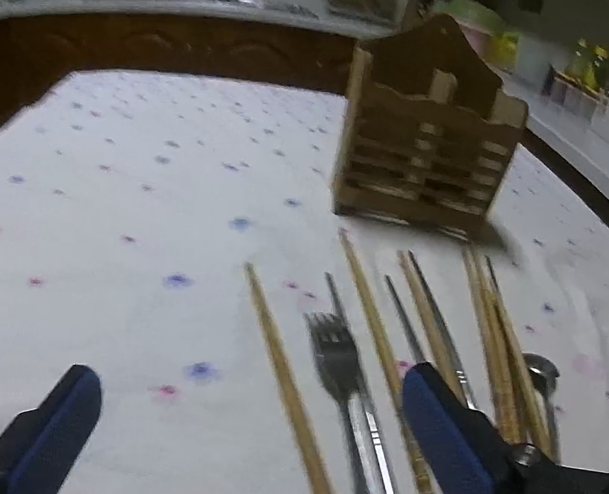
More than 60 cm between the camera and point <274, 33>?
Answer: Yes.
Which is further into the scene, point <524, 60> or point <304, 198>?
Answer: Point <524, 60>.
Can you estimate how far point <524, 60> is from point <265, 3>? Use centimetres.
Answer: Around 103.2 cm.
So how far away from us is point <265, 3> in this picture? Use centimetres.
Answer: Around 153.6 cm.
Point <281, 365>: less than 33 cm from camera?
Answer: Yes.
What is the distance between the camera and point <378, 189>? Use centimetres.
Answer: Around 35.1 cm.
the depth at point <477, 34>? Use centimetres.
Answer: Around 146.1 cm.
